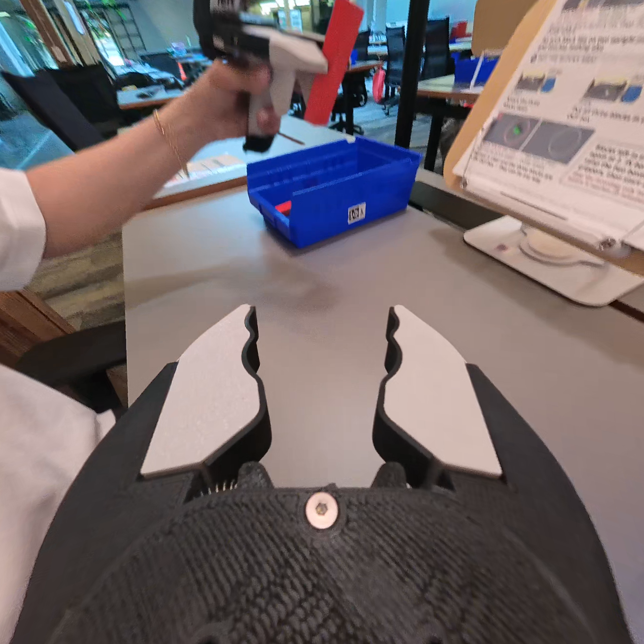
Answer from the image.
Distance, the surface at 214,120 to the surface at 612,12 (m)? Answer in a sentence.
Taking depth into account, the surface at 214,120 and the surface at 612,12 are 0.444 m apart.
What's the z-distance of the surface at 612,12 from the camera (m)? Answer in a sentence.
In this image, the depth of the surface at 612,12 is roughly 0.283 m.
Let me know the depth of the surface at 567,178. Use m. Answer in a sentence.
The distance between the camera and the surface at 567,178 comes out to 0.309 m.
the depth at the surface at 18,297 (m)? Answer in a sentence.
Along the camera's viewing axis, the surface at 18,297 is 0.685 m out.
Could you work out the distance between the surface at 567,178 and the surface at 513,368 (m)? Answer in a sentence.
Measured in 3D, the distance from the surface at 567,178 to the surface at 513,368 is 0.226 m.
Depth reading at the surface at 214,120 (m)? Answer in a sentence.
The camera is separated from the surface at 214,120 by 0.329 m.
Give me the range from the camera to the surface at 615,569. Use m. Answer in a sentence.
The surface at 615,569 is at a depth of 0.188 m.
